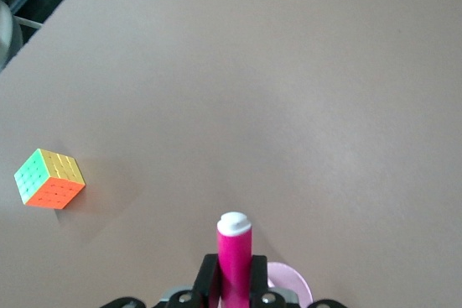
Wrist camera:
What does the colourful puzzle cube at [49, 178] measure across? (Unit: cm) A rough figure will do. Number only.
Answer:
9
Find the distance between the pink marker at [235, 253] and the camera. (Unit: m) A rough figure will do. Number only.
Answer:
0.14
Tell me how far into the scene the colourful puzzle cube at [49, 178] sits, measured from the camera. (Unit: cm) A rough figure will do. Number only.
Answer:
45
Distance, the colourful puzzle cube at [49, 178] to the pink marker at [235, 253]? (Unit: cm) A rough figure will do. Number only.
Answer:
41
